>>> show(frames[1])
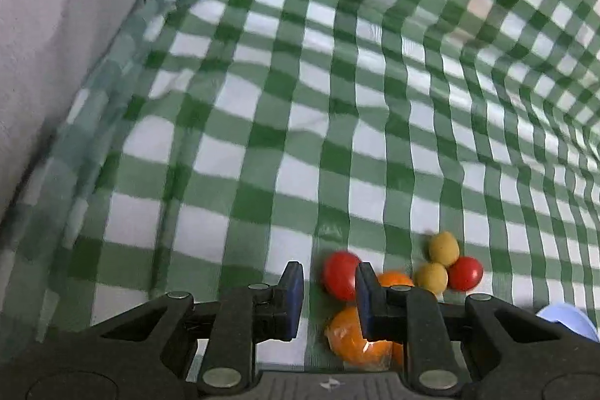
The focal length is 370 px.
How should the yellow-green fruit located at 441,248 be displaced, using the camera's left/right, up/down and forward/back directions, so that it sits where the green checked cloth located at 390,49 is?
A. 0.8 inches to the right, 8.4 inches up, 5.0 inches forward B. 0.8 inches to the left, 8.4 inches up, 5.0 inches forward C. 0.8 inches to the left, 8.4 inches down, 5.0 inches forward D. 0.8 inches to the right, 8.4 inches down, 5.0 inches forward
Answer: B. 0.8 inches to the left, 8.4 inches up, 5.0 inches forward
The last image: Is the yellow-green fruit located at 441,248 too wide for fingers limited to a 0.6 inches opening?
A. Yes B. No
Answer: A. Yes
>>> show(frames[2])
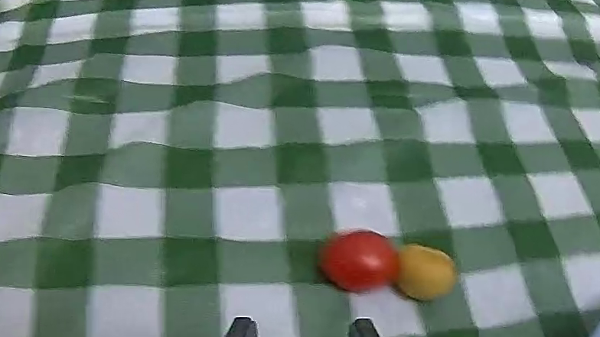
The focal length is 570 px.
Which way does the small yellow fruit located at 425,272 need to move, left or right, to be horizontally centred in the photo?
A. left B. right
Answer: A. left
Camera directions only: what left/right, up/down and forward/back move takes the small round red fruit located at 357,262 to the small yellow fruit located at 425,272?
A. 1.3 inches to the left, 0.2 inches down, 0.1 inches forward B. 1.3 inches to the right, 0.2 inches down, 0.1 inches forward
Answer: B. 1.3 inches to the right, 0.2 inches down, 0.1 inches forward
